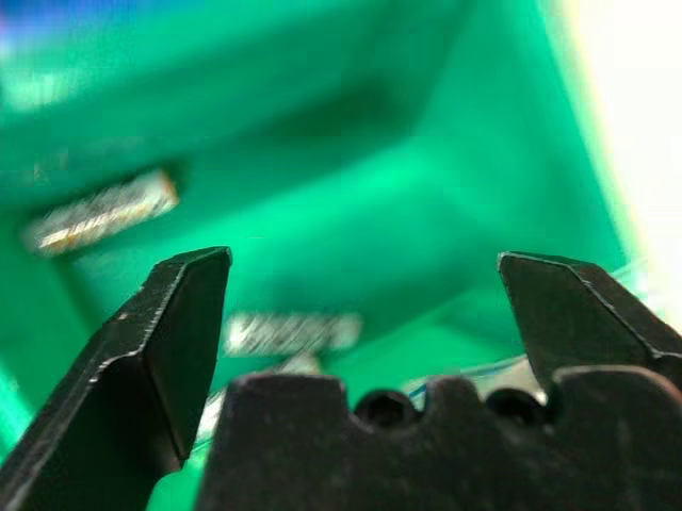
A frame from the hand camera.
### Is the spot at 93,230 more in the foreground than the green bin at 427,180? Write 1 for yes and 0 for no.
1

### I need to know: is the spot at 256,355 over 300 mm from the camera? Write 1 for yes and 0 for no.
0

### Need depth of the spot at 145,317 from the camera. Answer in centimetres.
6.3 cm

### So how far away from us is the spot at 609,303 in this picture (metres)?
0.067 m

